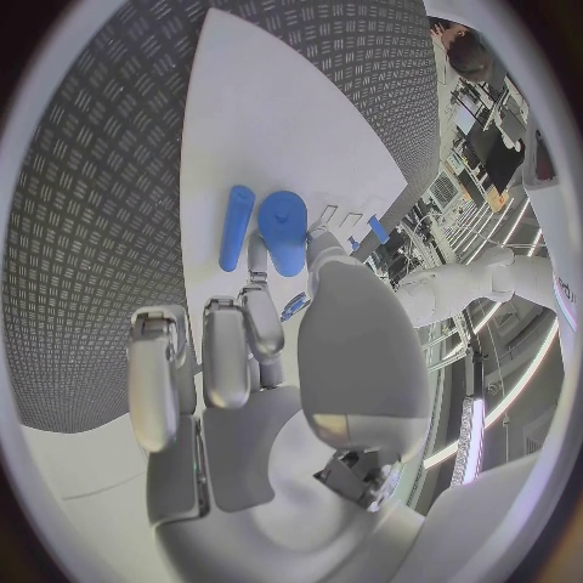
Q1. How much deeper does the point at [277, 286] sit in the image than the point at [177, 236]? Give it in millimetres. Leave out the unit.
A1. 157

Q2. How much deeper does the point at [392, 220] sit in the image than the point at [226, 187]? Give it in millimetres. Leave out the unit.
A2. 360

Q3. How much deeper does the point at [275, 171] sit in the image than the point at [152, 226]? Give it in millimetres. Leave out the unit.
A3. 21

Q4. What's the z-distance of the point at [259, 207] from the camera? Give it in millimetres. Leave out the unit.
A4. 109

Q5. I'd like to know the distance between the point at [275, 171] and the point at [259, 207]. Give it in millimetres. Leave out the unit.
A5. 24

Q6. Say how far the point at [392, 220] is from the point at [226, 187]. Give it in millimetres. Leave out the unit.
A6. 537

